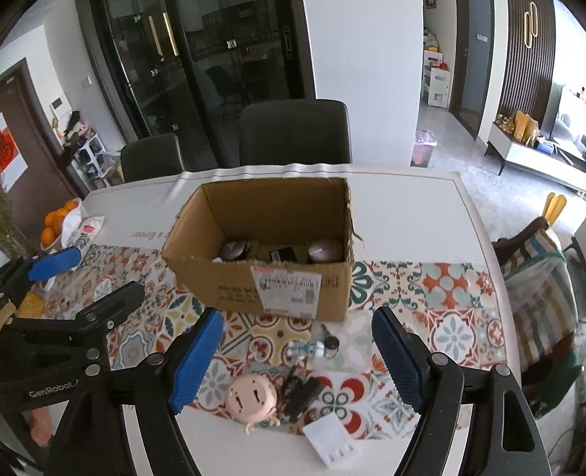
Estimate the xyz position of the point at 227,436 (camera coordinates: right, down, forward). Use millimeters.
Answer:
(-92, 271, 237)

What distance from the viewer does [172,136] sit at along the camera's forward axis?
2.190 ft

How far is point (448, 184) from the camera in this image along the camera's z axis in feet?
1.602

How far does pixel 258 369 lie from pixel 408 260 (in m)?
0.298

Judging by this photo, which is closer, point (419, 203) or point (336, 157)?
point (419, 203)

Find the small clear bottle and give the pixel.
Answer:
(307,348)

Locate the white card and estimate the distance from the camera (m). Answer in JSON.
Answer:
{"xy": [330, 441], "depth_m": 0.210}

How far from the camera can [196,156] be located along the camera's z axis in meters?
1.740

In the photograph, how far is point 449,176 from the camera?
50.5 cm

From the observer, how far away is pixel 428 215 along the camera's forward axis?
435 millimetres

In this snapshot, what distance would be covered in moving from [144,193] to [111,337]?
475mm

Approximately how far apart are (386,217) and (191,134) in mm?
1652

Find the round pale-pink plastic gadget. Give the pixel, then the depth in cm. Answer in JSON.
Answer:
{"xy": [253, 400], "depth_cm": 24.3}

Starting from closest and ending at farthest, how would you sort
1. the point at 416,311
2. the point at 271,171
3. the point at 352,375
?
1. the point at 352,375
2. the point at 416,311
3. the point at 271,171

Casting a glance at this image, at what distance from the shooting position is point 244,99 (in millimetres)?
1309

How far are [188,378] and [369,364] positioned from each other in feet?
0.924

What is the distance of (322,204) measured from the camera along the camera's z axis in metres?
0.341

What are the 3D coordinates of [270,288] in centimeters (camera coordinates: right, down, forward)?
(-2.5, 5.6, 26.7)

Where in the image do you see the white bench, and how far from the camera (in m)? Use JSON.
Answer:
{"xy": [410, 213], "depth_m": 0.444}

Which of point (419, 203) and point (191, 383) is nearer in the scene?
point (191, 383)

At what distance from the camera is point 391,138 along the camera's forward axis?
49.68 inches
